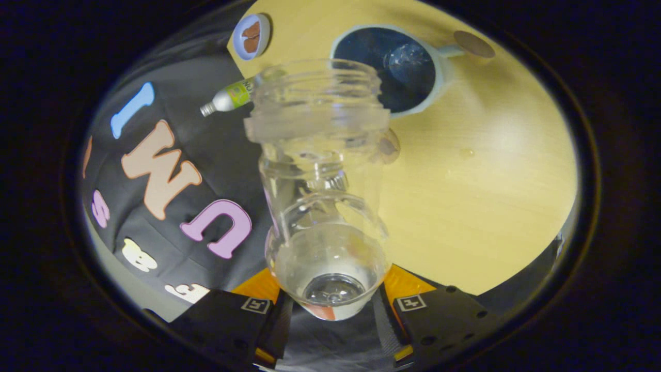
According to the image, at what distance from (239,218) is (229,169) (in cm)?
24.3

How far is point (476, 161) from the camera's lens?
0.16 m

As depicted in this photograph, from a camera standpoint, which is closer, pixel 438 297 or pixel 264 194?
pixel 438 297

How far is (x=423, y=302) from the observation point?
0.195 feet

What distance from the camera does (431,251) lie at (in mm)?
399

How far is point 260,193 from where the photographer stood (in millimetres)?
667

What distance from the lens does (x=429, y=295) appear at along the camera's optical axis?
2.53 inches

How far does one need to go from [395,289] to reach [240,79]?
78.4cm

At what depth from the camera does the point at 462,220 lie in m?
0.24

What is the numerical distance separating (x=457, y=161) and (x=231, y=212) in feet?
2.46

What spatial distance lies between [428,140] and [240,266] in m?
0.93

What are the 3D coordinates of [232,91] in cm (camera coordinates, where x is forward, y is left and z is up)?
(20.4, 18.4, 20.7)

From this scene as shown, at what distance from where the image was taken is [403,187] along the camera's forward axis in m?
0.31

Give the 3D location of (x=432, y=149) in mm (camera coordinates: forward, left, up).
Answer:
(203, -136, 70)

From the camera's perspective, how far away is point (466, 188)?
0.642ft

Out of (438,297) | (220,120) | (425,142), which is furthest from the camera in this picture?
(220,120)

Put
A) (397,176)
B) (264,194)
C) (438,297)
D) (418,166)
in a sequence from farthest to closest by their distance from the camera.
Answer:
(264,194) → (397,176) → (418,166) → (438,297)

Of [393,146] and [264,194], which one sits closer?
[393,146]

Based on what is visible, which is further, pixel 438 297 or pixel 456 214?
pixel 456 214

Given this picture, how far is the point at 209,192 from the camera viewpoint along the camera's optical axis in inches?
20.94

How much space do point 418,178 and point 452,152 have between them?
0.09 metres

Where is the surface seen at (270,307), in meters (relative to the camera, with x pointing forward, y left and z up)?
(0.064, 0.034, -0.069)

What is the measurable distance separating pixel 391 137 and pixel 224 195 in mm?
636
